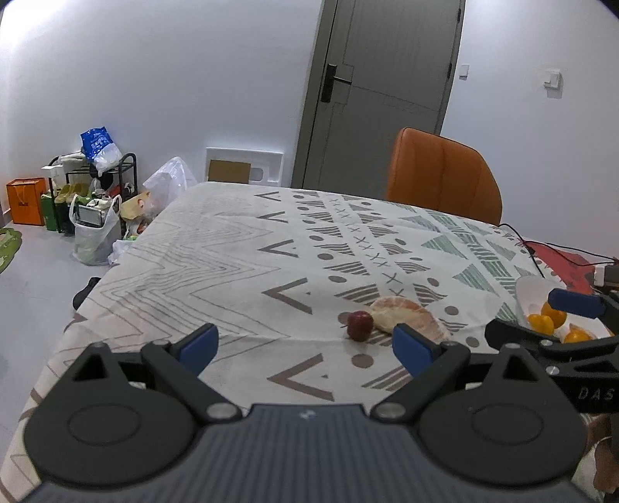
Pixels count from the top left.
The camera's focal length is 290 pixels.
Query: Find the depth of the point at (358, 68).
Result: I'd say 1.37 m.
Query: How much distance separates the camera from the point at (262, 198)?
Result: Approximately 0.45 m.
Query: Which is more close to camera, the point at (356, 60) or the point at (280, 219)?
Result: The point at (280, 219), by the look of it.
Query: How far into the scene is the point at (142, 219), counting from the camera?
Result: Roughly 1.43 m from the viewpoint.
